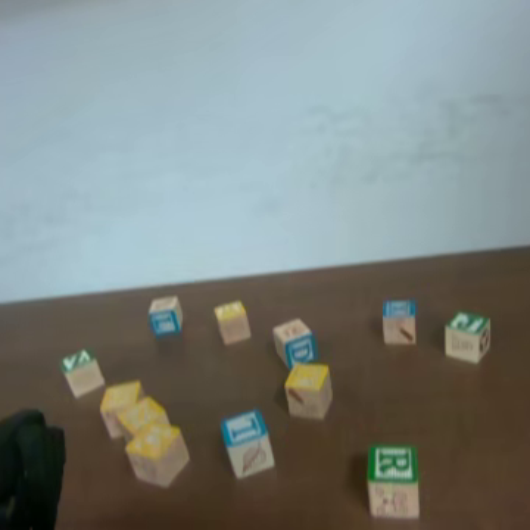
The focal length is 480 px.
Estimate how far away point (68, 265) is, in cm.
68.4
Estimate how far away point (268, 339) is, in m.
0.512
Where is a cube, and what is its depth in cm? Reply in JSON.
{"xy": [392, 458], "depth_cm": 30.3}
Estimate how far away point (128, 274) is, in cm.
68.3
